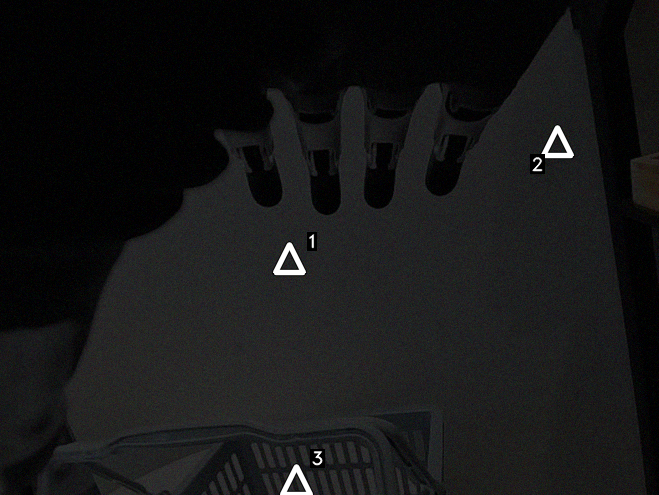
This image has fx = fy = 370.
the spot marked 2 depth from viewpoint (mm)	575
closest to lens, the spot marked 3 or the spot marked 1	spot marked 3
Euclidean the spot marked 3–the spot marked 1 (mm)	356
